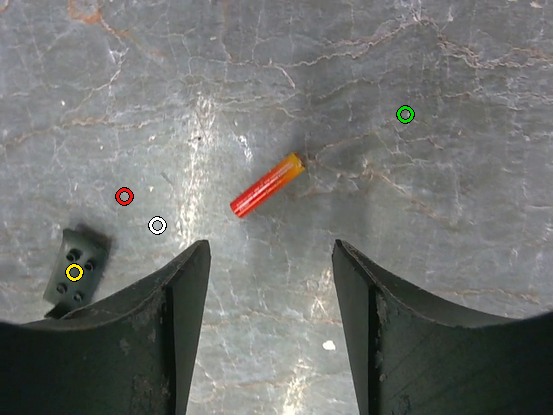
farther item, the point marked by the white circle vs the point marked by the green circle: the point marked by the white circle
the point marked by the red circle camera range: 7 inches
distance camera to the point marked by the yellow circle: 8 inches
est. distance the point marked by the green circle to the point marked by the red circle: 6 inches
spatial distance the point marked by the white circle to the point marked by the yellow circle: 2 inches
